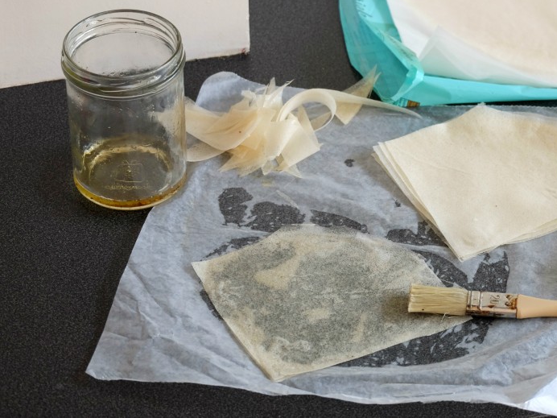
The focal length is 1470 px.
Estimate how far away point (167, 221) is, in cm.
96.9
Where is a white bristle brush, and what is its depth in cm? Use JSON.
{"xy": [538, 307], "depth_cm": 92.8}
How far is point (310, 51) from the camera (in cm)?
112.1
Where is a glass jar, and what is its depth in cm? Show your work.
Location: (125, 107)
Opposite edges: (121, 10), (132, 208)
Span in the image = √((132 − 121)² + (208 − 10)²) = 198 px
Real span ≈ 13.2 cm
Distance from the camera = focal length × real span ÷ span in the image = 1470 × 13.2 ÷ 198 = 98.0 cm
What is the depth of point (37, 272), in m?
0.94
